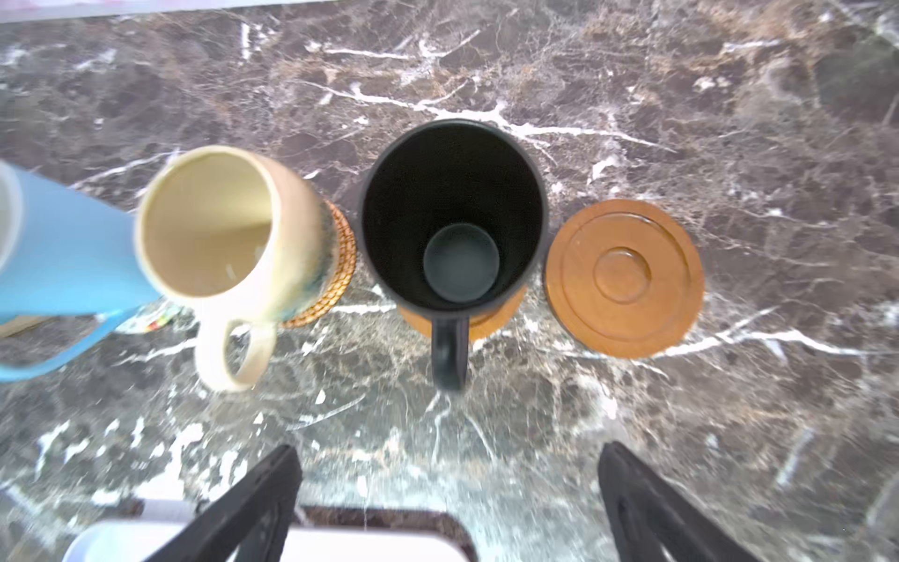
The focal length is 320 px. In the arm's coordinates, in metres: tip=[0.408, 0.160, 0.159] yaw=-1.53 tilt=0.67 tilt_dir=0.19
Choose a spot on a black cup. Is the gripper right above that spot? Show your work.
Black cup: at (452, 219)
Spot straight below the gripper: (465, 392)
Error right in the picture ≈ -0.006 m
Error up in the picture ≈ 0.119 m
Picture right, in the arm's axes = (cos(yaw), sin(yaw)) = (cos(-1.53), sin(-1.53)) = (0.041, -0.999)
Picture up, in the arm's axes = (-sin(yaw), cos(yaw)) = (0.999, 0.041)
Move = error right × picture right + error up × picture up = -0.006 × (0.041, -0.999) + 0.119 × (0.999, 0.041) = (0.119, 0.011) m
Goal = tip + move = (0.408, 0.160) + (0.119, 0.011) = (0.527, 0.171) m
Length of the move = √(0.119² + 0.011²) = 0.120 m
Lined up (within 0.02 m)? 0.120 ≥ 0.02, so no
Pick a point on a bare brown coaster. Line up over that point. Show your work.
Bare brown coaster: at (625, 277)
Spot straight below the gripper: (465, 392)
Error right in the picture ≈ 0.119 m
Error up in the picture ≈ 0.077 m
Picture right, in the arm's axes = (cos(yaw), sin(yaw)) = (cos(-1.53), sin(-1.53)) = (0.041, -0.999)
Picture up, in the arm's axes = (-sin(yaw), cos(yaw)) = (0.999, 0.041)
Move = error right × picture right + error up × picture up = 0.119 × (0.041, -0.999) + 0.077 × (0.999, 0.041) = (0.082, -0.116) m
Goal = tip + move = (0.408, 0.160) + (0.082, -0.116) = (0.490, 0.044) m
Length of the move = √(0.082² + (-0.116)²) = 0.142 m
Lined up already (within 0.02 m)? 0.142 ≥ 0.02, so no
